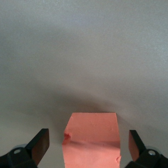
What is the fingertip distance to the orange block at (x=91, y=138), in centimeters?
Around 2.6 centimeters
